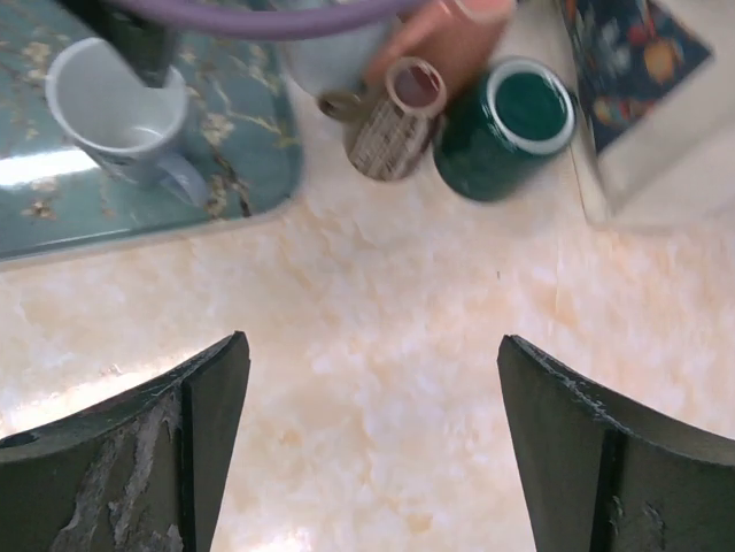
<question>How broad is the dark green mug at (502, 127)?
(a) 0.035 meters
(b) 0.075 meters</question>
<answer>b</answer>
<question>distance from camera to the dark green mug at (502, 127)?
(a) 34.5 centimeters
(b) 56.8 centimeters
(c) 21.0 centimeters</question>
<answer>a</answer>
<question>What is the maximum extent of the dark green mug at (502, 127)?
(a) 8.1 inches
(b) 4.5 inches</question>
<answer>b</answer>
